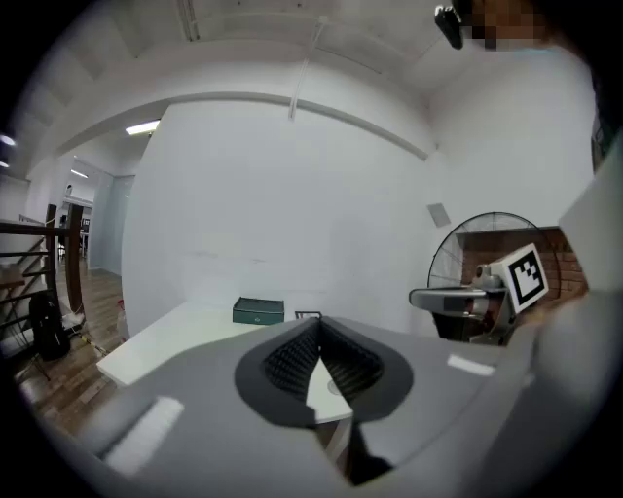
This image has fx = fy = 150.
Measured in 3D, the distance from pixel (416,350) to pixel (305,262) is 0.75 m.
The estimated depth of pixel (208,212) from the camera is 0.67 m.
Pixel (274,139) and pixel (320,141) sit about 0.29 m from each other.
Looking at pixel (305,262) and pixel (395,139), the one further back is pixel (395,139).
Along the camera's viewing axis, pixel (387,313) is 0.92 m out.
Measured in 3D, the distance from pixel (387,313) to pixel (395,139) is 1.36 m.
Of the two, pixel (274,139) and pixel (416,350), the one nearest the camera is pixel (416,350).
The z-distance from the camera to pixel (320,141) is 0.82 m.
